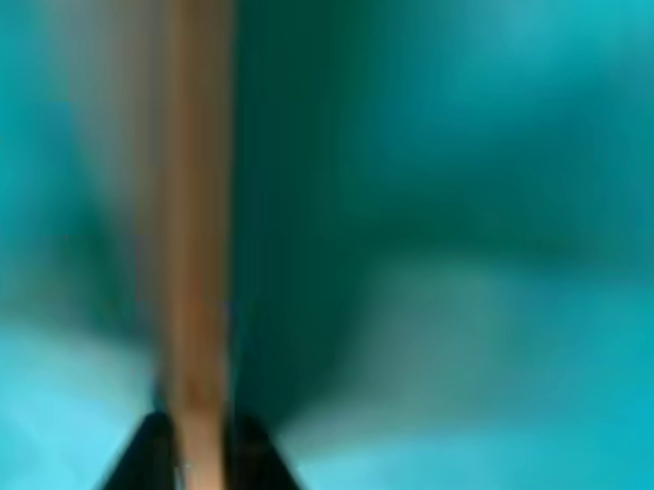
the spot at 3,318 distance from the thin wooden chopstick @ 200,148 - 3.9 centimeters.
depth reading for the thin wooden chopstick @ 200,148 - 8.0 centimeters.
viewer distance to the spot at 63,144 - 7.9 centimeters.
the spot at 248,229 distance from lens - 8.5 centimeters.
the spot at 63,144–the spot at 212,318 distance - 3.0 centimeters.
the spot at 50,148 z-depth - 7.9 centimeters.
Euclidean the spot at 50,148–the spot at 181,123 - 1.7 centimeters.
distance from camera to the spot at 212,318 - 9.0 centimeters.
